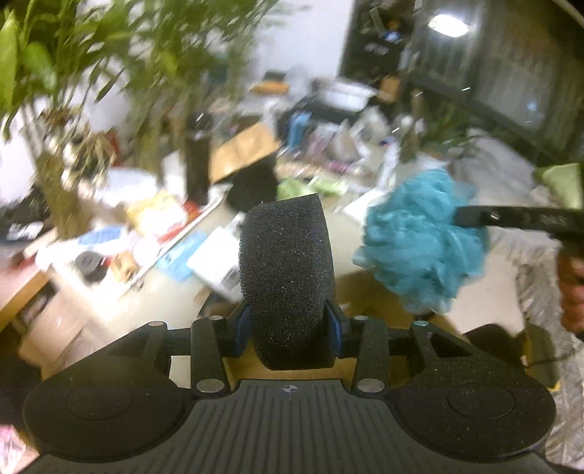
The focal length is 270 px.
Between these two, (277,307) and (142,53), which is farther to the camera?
(142,53)

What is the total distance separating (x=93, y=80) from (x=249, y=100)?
607mm

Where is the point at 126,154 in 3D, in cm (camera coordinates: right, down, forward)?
(-58.3, -32.0, 80.1)

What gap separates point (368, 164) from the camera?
0.921 m

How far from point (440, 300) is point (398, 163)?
5.159ft

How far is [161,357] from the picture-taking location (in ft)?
0.231

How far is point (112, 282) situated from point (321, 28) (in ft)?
5.173

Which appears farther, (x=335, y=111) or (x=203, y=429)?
(x=335, y=111)

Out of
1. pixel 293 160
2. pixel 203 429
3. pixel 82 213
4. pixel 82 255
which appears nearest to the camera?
pixel 203 429

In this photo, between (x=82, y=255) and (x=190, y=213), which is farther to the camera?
(x=190, y=213)

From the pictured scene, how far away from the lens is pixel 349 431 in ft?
0.148

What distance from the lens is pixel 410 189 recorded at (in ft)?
0.680

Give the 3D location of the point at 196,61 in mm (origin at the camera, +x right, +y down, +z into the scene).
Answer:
(-249, -488, 571)

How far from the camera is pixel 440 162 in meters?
1.567

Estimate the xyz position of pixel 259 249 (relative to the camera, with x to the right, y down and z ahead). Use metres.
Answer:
(-0.015, 0.003, 0.132)

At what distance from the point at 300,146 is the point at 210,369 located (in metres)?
0.960

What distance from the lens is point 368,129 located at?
1201 millimetres

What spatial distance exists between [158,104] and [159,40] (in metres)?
0.156

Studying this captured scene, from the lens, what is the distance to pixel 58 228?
0.406 meters

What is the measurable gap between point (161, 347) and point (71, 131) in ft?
1.179

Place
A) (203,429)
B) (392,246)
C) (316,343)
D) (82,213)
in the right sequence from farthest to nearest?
(82,213), (392,246), (316,343), (203,429)

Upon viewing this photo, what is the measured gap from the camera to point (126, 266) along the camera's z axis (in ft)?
1.357

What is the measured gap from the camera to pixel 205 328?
9.2 centimetres
